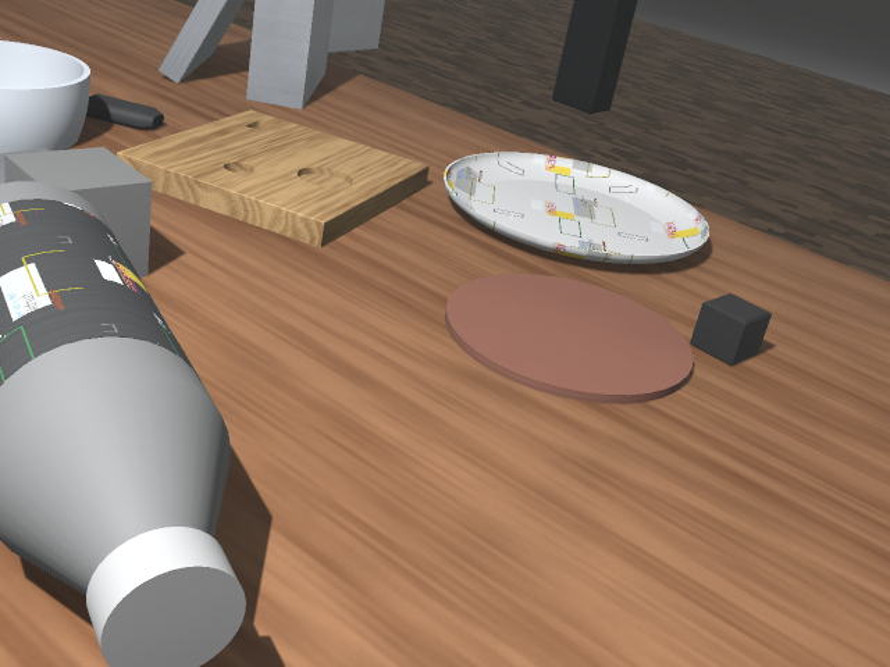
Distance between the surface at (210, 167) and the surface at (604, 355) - 21cm
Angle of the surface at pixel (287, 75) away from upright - 0 degrees
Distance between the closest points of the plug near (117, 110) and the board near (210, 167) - 3cm
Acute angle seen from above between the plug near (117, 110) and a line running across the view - 13 degrees
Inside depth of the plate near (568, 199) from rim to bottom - 1cm
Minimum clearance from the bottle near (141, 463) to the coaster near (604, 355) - 13cm
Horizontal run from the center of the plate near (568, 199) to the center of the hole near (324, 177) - 14cm
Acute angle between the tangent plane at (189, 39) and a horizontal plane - 90 degrees
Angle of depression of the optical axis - 27 degrees
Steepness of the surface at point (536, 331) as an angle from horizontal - 0 degrees
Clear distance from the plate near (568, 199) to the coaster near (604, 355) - 2cm
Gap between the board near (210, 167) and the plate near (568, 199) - 1cm
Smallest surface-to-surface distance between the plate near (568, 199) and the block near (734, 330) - 6cm
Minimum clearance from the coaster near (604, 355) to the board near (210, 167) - 7cm
